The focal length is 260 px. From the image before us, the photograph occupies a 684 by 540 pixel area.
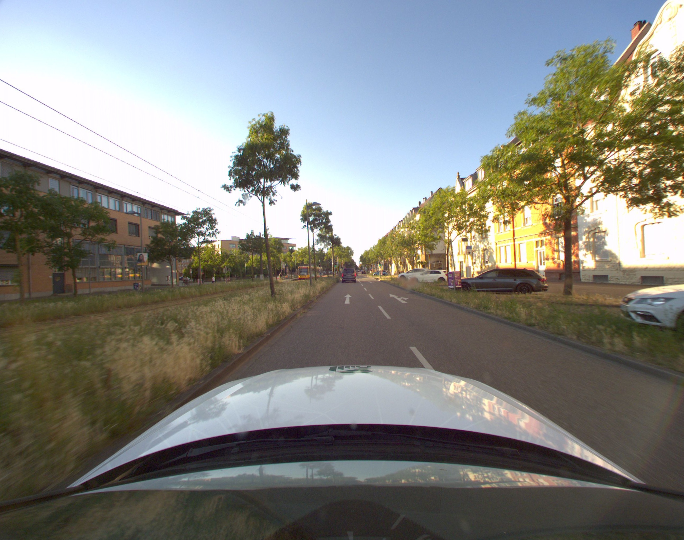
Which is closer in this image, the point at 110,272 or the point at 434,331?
the point at 434,331

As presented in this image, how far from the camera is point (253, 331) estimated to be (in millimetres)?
5695

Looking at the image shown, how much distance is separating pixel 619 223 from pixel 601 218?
1.41 metres

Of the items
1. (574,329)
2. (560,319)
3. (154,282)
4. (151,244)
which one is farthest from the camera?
(154,282)

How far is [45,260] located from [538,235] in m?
50.1

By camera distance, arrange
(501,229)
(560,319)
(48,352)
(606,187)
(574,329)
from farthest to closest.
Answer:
1. (501,229)
2. (606,187)
3. (560,319)
4. (574,329)
5. (48,352)

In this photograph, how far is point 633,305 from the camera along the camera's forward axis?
5.35 meters

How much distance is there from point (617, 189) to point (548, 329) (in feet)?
19.2

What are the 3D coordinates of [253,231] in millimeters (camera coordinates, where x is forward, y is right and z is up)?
(37115, -13453, 5356)

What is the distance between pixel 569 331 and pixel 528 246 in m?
23.9

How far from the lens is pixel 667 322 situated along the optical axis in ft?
15.7

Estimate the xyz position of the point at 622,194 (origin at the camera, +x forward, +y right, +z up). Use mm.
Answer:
(7846, 8441, 2252)

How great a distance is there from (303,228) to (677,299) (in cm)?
2126

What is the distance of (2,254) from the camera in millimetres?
24014

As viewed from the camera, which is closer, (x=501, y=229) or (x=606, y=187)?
(x=606, y=187)

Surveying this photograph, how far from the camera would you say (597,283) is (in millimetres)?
17391

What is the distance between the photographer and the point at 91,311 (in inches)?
453

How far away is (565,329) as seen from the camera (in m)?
5.41

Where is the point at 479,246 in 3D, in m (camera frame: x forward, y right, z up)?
(34.54, 17.85, 2.98)

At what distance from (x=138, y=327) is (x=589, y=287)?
69.6 ft

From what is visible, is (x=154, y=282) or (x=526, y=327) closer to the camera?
(x=526, y=327)

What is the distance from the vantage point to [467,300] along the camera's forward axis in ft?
34.4

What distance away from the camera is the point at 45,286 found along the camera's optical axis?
27.3 metres
